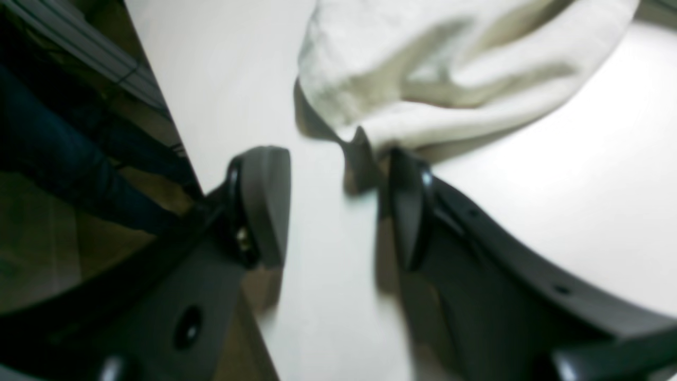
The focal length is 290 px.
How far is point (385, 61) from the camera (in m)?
0.13
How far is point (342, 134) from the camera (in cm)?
14.2
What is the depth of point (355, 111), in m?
0.14
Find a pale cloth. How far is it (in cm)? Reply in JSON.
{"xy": [431, 72], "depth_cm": 12.6}
